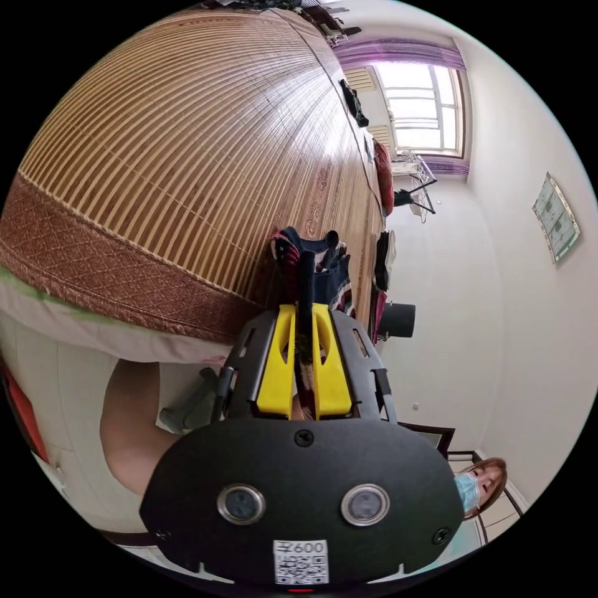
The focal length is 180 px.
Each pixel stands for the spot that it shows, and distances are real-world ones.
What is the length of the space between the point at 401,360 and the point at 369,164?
3.548 metres

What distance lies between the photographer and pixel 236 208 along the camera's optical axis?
0.259 metres

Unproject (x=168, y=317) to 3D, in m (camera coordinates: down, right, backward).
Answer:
(0.017, -0.167, -0.184)

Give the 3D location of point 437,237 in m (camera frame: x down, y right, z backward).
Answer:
(-1.667, 3.390, -3.373)

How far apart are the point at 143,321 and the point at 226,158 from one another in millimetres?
274

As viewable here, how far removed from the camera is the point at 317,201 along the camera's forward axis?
50.3 centimetres

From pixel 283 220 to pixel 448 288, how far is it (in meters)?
4.252

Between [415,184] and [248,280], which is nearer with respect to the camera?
[248,280]

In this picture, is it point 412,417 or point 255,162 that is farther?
point 412,417

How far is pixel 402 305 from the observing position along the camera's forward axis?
3.007 metres

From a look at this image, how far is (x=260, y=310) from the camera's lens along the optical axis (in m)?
0.339

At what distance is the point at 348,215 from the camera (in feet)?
2.567

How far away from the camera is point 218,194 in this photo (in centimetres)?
22.2

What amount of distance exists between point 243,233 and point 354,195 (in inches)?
34.39

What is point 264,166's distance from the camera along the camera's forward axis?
293 millimetres

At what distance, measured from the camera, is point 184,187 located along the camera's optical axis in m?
0.172

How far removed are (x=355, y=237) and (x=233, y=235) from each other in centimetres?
79.3

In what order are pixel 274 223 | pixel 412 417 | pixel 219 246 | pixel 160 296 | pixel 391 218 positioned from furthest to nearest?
1. pixel 391 218
2. pixel 412 417
3. pixel 274 223
4. pixel 219 246
5. pixel 160 296

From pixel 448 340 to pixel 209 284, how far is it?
164.46 inches

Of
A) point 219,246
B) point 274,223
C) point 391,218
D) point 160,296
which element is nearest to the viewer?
point 160,296

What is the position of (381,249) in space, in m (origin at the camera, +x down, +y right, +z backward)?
(-0.460, 0.677, -1.338)

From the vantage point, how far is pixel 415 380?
297.5cm

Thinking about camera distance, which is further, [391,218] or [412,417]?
[391,218]
